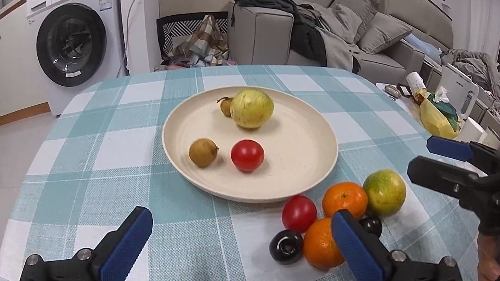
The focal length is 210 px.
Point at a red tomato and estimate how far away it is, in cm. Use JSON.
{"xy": [247, 154], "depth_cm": 20.0}
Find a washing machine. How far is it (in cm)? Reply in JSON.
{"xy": [75, 62], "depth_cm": 85.4}
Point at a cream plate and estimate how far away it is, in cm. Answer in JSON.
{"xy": [298, 141], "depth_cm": 25.7}
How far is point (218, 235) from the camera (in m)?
0.166
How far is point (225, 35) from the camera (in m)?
1.438
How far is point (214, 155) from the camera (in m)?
0.208
